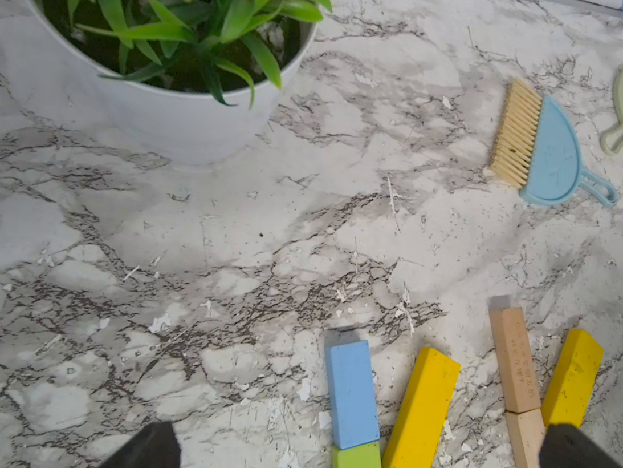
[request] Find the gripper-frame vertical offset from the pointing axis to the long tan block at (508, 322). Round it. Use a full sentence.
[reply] In gripper coordinates, the vertical correction needed to align with the long tan block at (508, 322) is 0.13 m down.
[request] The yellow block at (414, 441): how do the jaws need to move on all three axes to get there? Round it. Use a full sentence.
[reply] To bring the fingertips to the yellow block at (414, 441), the gripper must move 0.04 m right, 0.16 m down and 0.11 m forward.
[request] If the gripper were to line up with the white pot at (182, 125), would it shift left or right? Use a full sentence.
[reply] For alignment with the white pot at (182, 125), the direction of travel is left.
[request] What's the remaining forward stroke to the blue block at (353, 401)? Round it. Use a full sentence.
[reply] The blue block at (353, 401) lies ahead of the gripper tips, along the gripper axis, by 0.12 m.
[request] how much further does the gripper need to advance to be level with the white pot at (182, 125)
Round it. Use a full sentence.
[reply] The fingertips would come level with the white pot at (182, 125) after a forward move of 0.12 m.
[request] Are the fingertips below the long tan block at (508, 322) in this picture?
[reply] Yes.
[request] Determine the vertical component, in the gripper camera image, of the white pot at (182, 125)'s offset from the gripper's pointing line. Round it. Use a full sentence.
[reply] In the wrist camera image, the vertical offset of the white pot at (182, 125) from the gripper's pointing line is 0.04 m up.
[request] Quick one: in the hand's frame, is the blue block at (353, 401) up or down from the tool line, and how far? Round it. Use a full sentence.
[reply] For the arm to point straight at the blue block at (353, 401), its up/down shift in the gripper's own frame is 0.13 m down.
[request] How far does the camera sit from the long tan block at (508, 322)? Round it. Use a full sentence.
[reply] Along the camera's viewing axis, the long tan block at (508, 322) is 0.32 m out.
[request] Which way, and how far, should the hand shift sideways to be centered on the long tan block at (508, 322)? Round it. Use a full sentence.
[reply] The lateral shift required before the jaws line up with the long tan block at (508, 322) is 0.13 m right.
